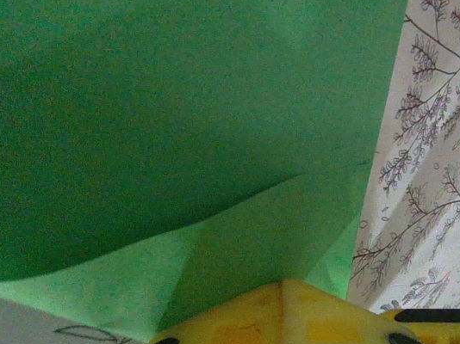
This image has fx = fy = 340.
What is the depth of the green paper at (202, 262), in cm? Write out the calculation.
Actual span ≈ 8.7 cm
Endpoints: (21, 303), (356, 228)
Span in pixels = √((356 − 21)² + (303 − 228)²) = 343 px
Distance from the camera = focal length × actual span / span in pixels = 340 × 8.7 / 343 = 8.6 cm
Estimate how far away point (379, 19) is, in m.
0.088
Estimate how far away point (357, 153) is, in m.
0.099
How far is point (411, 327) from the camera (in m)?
0.109
